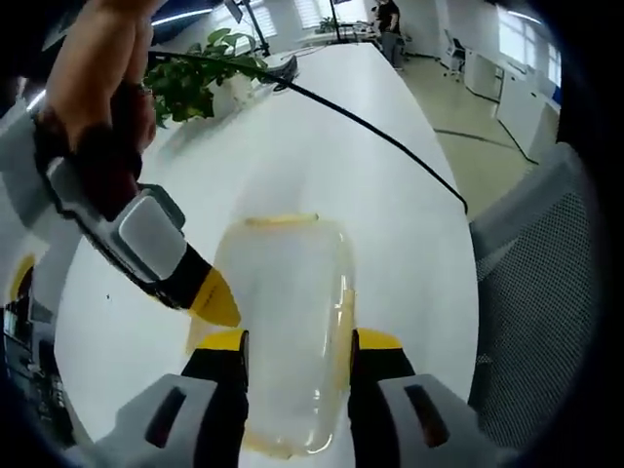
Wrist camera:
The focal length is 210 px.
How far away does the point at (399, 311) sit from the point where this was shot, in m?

0.177 m

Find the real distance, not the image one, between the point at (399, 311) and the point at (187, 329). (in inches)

9.7 in

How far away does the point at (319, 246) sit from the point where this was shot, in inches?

9.2 in

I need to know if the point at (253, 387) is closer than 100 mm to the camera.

Nope

